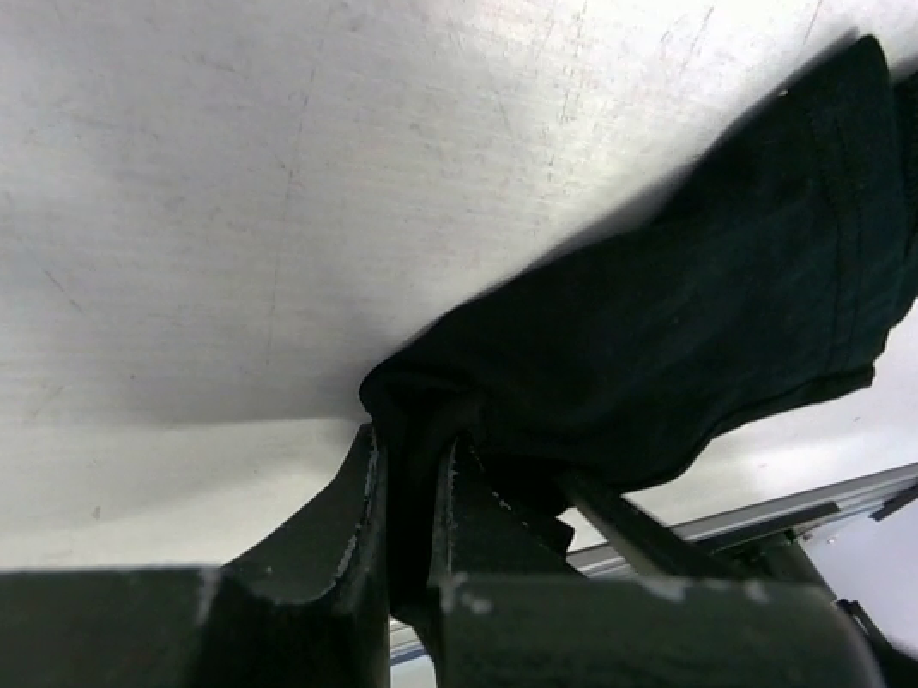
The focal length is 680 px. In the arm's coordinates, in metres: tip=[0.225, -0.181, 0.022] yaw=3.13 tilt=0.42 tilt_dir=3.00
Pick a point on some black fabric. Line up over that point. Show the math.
Black fabric: at (748, 306)
Where the gripper would land: (407, 397)
Offset right in the image ≈ 0.082 m
Offset up in the image ≈ 0.009 m
Image right, in the arm's axes = (cos(yaw), sin(yaw)) = (cos(3.13), sin(3.13)) = (-1.000, 0.012)
Image up, in the arm's axes = (-sin(yaw), cos(yaw)) = (-0.012, -1.000)
Move = offset right × image right + offset up × image up = 0.082 × (-1.000, 0.012) + 0.009 × (-0.012, -1.000) = (-0.082, -0.008) m
Target = tip + move = (0.225, -0.181) + (-0.082, -0.008) = (0.143, -0.189) m
Distance to move = √((-0.082)² + (-0.008)²) = 0.082 m
Already lined up (within 0.02 m)? 0.082 ≥ 0.02, so no
